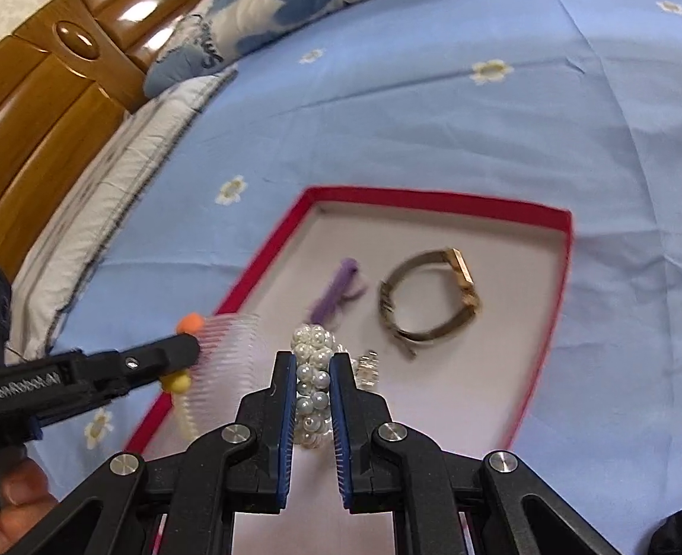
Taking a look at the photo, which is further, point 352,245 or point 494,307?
point 352,245

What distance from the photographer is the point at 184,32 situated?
75.4 centimetres

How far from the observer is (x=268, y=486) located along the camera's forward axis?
65 millimetres

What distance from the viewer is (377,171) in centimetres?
30.5

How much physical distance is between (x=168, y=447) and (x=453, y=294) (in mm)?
230

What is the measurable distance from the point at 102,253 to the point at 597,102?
686 mm

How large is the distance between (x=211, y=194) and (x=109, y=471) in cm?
41.5

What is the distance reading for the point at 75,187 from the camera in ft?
2.387

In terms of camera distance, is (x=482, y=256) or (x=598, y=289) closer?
(x=598, y=289)

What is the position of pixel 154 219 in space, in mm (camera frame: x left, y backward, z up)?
(272, -481, 84)

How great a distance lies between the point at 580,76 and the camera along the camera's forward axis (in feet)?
0.798

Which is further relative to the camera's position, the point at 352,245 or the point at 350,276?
the point at 352,245

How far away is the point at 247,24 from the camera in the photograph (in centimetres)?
66.8

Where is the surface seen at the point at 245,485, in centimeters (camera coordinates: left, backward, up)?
(1.9, -6.5, -4.3)

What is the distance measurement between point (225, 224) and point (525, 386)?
1.064ft

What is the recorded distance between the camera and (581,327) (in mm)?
163

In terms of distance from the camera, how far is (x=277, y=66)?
590 mm

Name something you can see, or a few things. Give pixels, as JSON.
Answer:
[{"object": "pearl bracelet", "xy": [314, 398]}]
